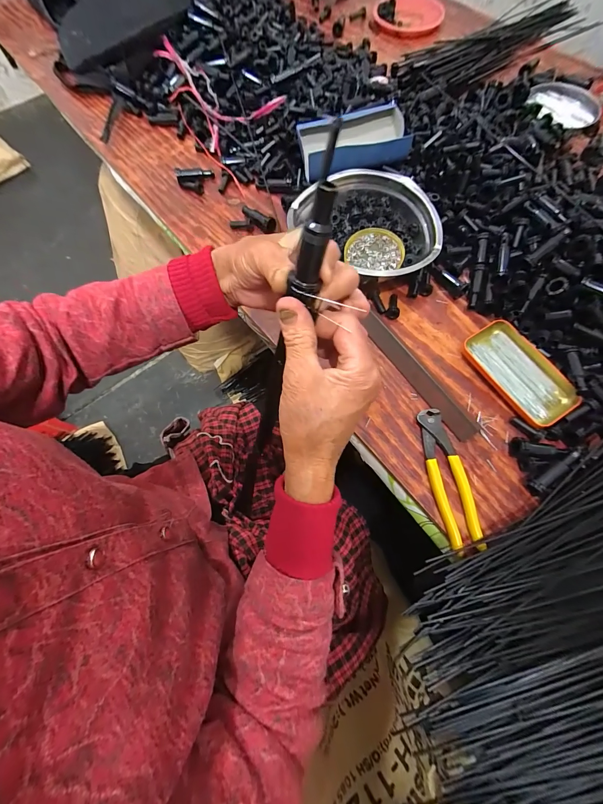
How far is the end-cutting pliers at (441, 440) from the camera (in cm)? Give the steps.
Edge pixels: (421, 410), (463, 547)
Physical span across the line of sight ≈ 16.8 cm
Span in the image = √((463 - 421)² + (547 - 410)²) = 143 px
Focal length ≈ 320 px
Depth = focal length · physical span / span in the image = 320 · 16.8 / 143 = 37.6 cm
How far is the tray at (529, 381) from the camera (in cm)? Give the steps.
Edge pixels: (479, 330), (562, 418)
Physical span across the line of sight ≈ 15.9 cm
Span in the image = √((562 - 479)² + (418 - 330)²) = 121 px
Depth = focal length · physical span / span in the image = 320 · 15.9 / 121 = 42.0 cm
